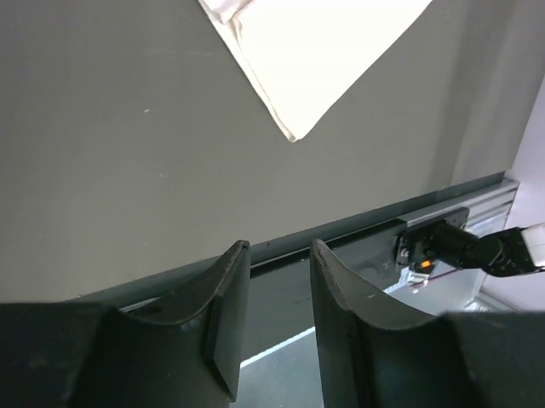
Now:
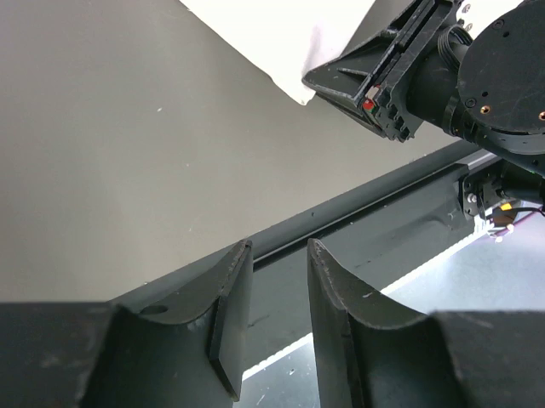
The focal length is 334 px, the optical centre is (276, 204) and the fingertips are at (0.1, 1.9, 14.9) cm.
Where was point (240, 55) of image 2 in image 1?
[243, 77]
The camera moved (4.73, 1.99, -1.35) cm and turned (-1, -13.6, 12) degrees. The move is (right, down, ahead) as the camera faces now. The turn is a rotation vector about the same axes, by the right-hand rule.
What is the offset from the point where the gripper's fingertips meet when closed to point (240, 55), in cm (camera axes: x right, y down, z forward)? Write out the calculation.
Same point in image 1: (243, 77)
Lens distortion: small
Without the rotation = (243, 77) rotated by (1, 13.6, -12) degrees = (296, 72)
Shift in x = 296 - 240 = 56 px
Pixels from centre = 296 - 276 = 20 px
Depth = (focal length * move right - pixels from centre * move ahead) / shift = (334 * 4.73 - 20 * (-1.35)) / 56 = (1579.82 - (-27)) / 56 = 1606.82 / 56 = 28.7 cm
Right of the camera: about -3.1 cm
Down from the camera: about -13.0 cm
From the fingertips = (right, down, depth) - fingertips = (-3.1, -13.0, 28.7) - (0.1, 1.9, 14.9) = (-3.2, -14.9, 13.8) cm
Between the fingers? no
